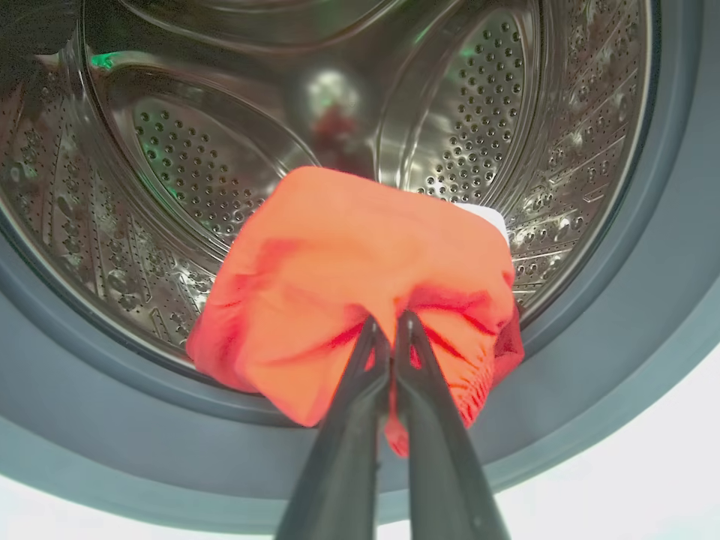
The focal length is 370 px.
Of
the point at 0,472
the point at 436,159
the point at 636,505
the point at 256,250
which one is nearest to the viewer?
the point at 256,250

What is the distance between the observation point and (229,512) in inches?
6.65

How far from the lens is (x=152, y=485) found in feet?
0.52

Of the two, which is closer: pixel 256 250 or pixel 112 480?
pixel 256 250

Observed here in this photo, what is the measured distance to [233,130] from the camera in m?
0.43

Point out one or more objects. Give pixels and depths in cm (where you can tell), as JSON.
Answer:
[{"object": "steel drum", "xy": [196, 149], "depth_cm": 44.4}, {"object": "red clothes", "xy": [355, 284]}]

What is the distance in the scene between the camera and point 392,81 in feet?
1.32

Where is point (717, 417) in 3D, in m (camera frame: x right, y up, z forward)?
(0.180, -0.074, 0.159)

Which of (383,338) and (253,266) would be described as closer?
(383,338)

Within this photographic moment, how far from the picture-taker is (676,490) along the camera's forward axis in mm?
174

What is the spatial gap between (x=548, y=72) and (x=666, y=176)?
0.29 metres

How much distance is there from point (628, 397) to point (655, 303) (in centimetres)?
4.3

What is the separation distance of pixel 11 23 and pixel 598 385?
0.46 meters

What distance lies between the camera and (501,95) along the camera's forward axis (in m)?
0.41

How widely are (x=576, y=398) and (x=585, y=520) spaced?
9.8 cm

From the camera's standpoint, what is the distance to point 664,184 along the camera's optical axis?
0.14 metres

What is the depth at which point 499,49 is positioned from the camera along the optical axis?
0.39 m

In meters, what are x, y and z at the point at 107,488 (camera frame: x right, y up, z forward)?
(-0.105, -0.091, 0.153)
